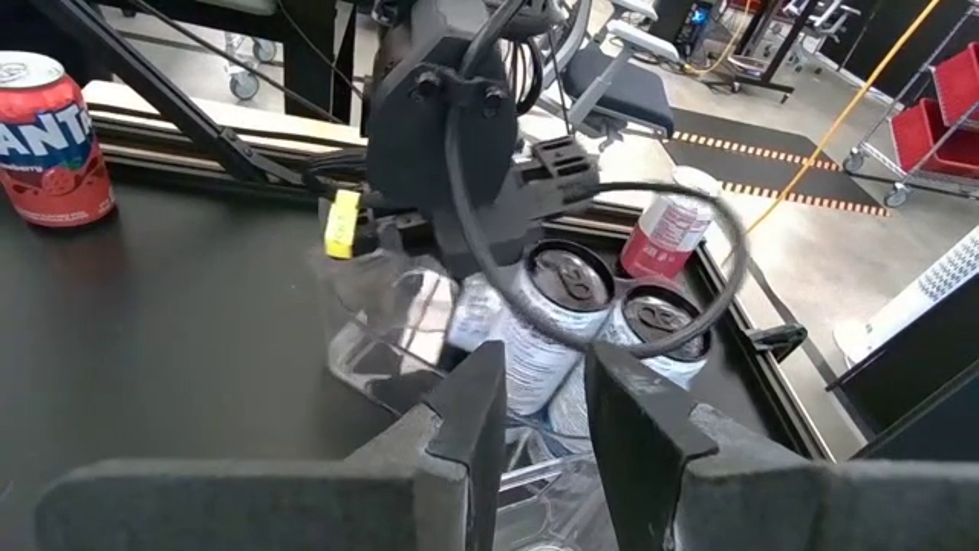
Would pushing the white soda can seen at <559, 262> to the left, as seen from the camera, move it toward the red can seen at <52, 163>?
Yes
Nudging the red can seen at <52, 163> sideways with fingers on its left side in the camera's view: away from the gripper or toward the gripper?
Toward the gripper
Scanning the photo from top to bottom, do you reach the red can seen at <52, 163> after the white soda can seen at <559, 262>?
No
